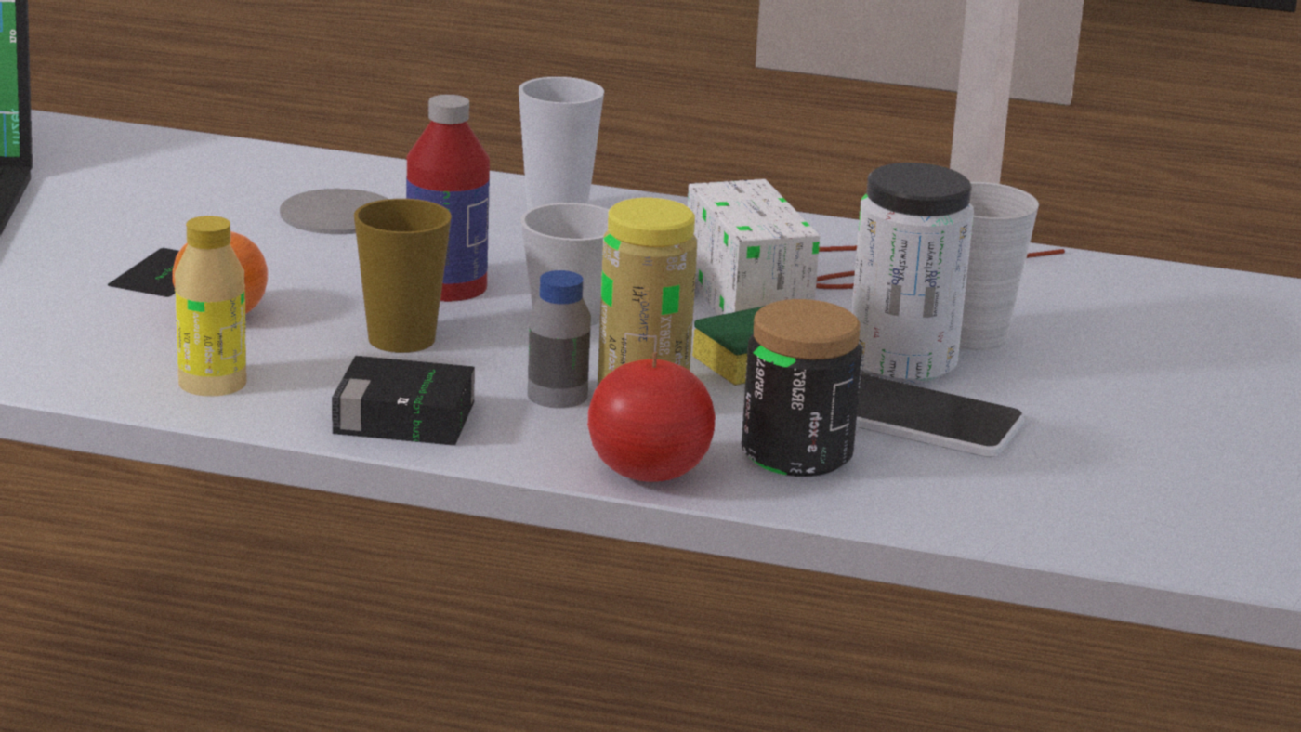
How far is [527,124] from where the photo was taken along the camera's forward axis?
2.049 metres

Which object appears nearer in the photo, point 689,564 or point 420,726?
point 420,726

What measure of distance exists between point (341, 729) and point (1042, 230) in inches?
67.66

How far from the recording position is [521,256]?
2018 mm

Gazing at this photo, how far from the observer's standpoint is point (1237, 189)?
4.053m

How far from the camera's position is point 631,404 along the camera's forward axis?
162.6 cm

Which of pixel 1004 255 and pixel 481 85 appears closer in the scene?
pixel 1004 255

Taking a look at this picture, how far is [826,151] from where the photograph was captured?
4.128 m

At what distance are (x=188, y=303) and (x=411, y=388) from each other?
16.6cm

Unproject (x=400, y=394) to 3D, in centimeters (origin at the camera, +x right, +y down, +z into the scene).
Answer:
(-16.8, 1.9, 170.5)

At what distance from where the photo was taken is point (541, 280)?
5.718 feet

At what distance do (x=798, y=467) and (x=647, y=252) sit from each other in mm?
179

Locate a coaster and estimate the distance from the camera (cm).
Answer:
(325, 210), 208.0 cm

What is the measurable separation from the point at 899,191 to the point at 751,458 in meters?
0.230

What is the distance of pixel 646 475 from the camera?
1642 mm

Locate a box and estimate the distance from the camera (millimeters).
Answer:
[403, 400], 1696 millimeters

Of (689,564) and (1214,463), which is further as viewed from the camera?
(689,564)

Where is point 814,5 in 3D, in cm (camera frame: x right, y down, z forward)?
(28.8, -63.5, 444.5)

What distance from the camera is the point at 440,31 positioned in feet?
15.212
